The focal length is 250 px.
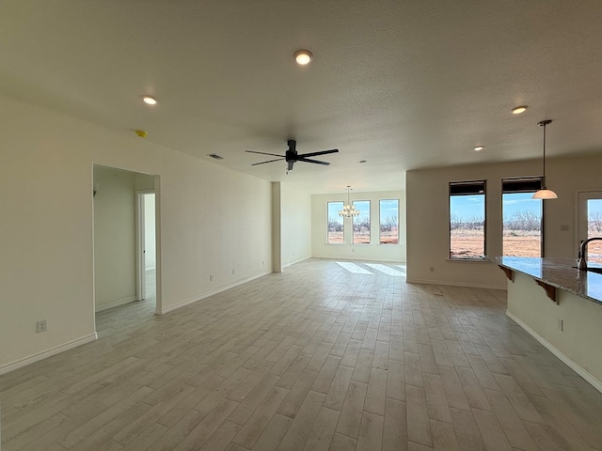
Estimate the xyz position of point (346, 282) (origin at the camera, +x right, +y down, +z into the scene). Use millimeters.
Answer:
(1139, 1421, 6324)

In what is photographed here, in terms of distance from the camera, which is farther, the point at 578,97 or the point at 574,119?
the point at 574,119

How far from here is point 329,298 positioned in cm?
499

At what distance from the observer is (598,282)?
225 centimetres

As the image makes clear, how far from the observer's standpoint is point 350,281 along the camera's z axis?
21.1ft

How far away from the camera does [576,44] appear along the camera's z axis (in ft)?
6.02

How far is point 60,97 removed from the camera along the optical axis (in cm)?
255

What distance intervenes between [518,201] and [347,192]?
5486mm

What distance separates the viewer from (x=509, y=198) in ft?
18.4

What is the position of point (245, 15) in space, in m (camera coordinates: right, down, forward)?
(-0.35, -1.31, 1.58)

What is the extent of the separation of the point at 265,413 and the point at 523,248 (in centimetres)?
632

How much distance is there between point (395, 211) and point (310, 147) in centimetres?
654

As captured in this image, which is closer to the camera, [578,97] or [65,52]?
[65,52]

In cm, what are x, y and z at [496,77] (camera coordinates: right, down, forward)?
(174, -132, 225)

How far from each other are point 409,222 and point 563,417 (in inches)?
186

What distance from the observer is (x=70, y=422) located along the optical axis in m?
1.87

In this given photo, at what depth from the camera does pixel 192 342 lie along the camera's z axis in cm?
313

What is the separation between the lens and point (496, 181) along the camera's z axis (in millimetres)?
5617

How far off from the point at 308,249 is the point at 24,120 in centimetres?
890

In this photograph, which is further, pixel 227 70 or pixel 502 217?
pixel 502 217

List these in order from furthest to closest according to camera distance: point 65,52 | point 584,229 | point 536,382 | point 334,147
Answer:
1. point 584,229
2. point 334,147
3. point 536,382
4. point 65,52

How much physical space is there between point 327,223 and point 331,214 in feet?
1.29

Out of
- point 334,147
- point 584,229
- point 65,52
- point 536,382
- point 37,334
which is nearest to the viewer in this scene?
point 65,52
